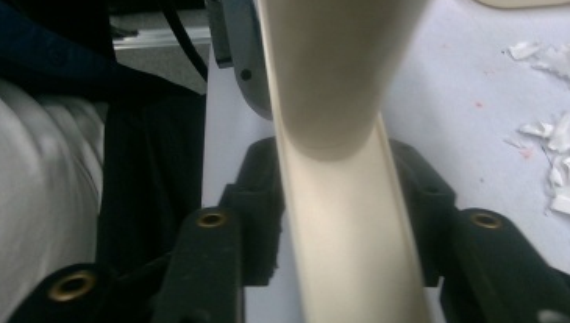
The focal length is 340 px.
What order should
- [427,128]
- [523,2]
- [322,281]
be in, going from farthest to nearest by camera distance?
1. [523,2]
2. [427,128]
3. [322,281]

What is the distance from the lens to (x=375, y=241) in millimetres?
75

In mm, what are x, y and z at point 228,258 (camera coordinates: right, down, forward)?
(-10, 17, 61)

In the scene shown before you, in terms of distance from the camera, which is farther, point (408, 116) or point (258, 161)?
point (408, 116)

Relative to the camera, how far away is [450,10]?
0.277 metres

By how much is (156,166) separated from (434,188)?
205 mm

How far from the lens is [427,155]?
202 millimetres

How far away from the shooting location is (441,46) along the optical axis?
0.831ft

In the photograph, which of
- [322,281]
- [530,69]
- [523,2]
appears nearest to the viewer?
[322,281]

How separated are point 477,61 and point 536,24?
7.6 cm

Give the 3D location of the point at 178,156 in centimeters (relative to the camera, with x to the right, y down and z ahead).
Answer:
(-7.5, -0.3, 24.3)

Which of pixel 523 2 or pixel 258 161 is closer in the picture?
pixel 258 161

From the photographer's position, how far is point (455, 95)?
226mm

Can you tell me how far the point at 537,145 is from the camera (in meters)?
0.202

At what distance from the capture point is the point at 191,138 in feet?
0.825

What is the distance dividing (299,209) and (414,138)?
0.498 ft

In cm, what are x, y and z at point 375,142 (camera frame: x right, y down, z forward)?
(2.4, -0.5, 9.0)

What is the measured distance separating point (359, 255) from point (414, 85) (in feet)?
0.625

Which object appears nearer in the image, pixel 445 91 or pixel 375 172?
pixel 375 172

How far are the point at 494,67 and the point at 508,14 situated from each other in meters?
0.071

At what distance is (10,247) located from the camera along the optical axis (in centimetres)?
17.9

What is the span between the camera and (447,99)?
22.5 cm

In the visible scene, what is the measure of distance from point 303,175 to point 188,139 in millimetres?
182
